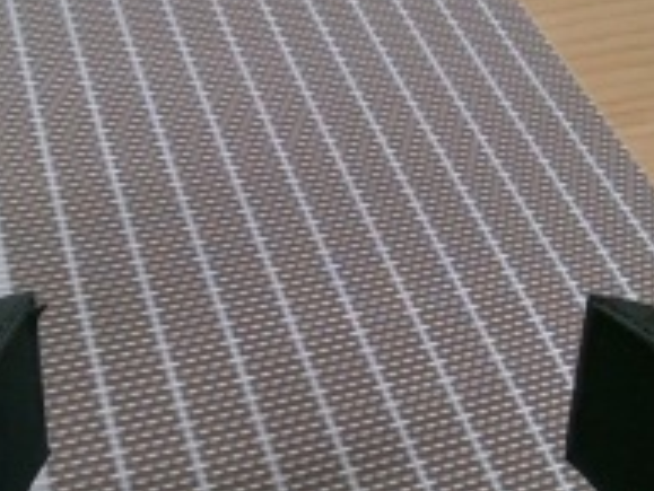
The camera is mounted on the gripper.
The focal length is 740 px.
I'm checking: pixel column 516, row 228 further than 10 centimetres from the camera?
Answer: Yes
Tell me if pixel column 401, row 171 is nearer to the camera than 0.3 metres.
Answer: Yes
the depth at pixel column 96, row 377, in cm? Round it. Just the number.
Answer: 13
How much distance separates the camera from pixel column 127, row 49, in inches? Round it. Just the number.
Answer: 7
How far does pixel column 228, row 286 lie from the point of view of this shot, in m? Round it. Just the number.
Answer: 0.14
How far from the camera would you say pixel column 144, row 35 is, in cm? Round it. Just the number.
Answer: 18
